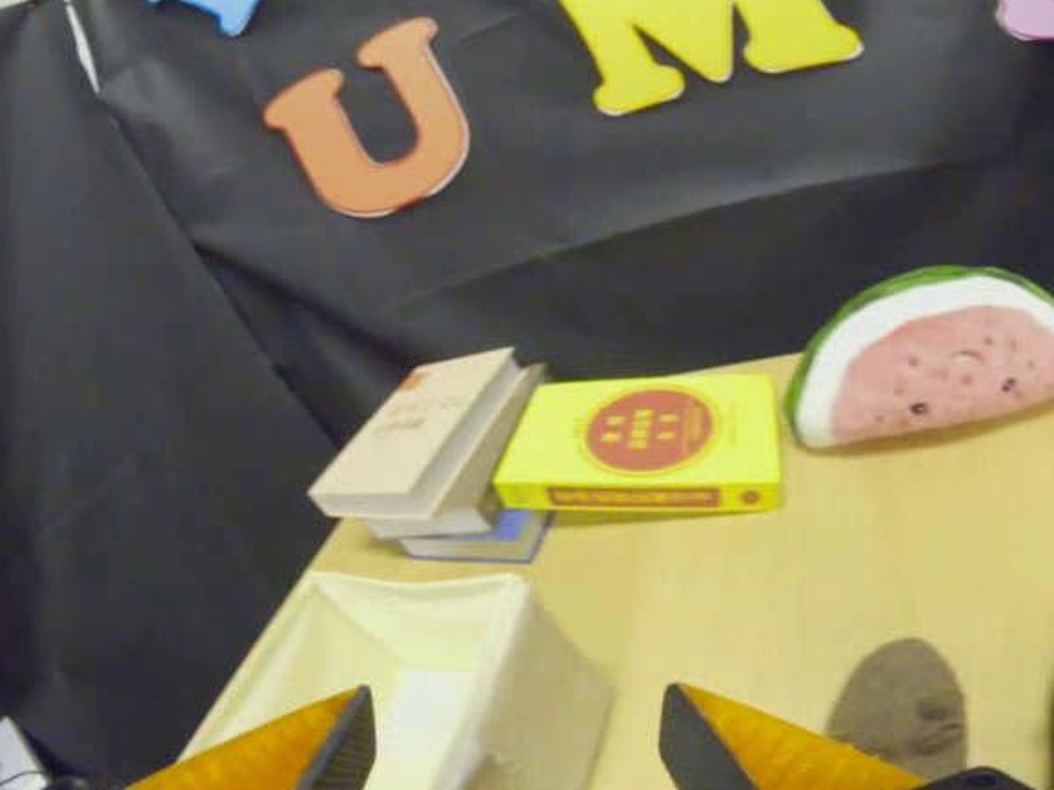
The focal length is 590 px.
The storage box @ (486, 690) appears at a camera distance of 263 millimeters.
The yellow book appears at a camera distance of 554 millimeters.
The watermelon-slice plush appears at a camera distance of 405 millimeters.
